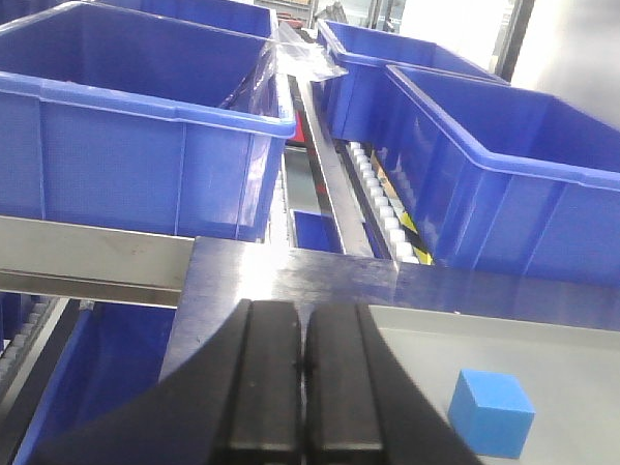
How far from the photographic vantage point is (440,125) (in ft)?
2.076

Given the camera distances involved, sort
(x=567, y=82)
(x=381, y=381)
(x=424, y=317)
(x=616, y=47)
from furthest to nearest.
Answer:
(x=567, y=82) → (x=616, y=47) → (x=424, y=317) → (x=381, y=381)

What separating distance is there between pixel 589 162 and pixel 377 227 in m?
0.378

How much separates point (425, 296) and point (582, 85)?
30.76 inches

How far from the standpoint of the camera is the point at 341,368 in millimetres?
92

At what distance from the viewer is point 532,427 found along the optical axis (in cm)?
34.9

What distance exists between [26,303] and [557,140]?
3.462 feet

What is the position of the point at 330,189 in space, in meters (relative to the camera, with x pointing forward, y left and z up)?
(0.723, -0.029, 0.062)

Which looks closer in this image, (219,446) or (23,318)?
(219,446)

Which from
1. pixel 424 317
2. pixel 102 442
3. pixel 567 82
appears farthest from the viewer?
pixel 567 82

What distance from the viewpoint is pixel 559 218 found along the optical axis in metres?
0.586

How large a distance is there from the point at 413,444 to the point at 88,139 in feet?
1.609

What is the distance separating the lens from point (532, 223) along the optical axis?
1.920 ft

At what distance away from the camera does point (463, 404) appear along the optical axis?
12.54 inches

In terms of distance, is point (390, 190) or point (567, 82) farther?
point (567, 82)

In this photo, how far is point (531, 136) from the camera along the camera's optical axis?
98.1cm

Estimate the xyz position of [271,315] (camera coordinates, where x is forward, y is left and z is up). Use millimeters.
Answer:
(111, 8, -18)

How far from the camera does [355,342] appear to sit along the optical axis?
10.1 centimetres

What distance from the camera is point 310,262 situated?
0.526 m

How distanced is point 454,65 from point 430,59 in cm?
12.2

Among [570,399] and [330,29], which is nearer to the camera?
[570,399]

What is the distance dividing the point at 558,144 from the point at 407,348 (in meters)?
0.668

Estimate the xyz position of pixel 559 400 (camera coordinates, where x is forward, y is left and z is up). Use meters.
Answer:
(0.382, -0.178, -0.120)
